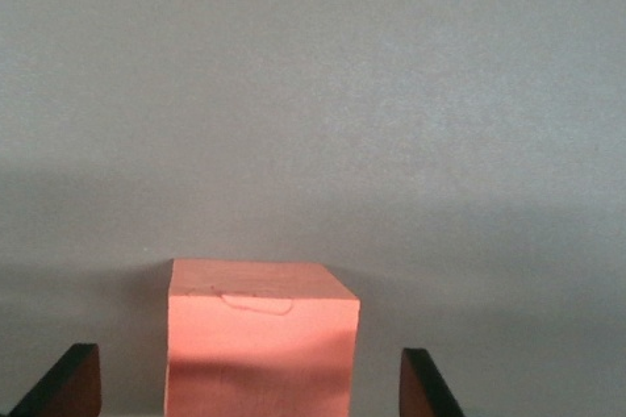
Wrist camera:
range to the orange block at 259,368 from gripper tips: 1.0 cm
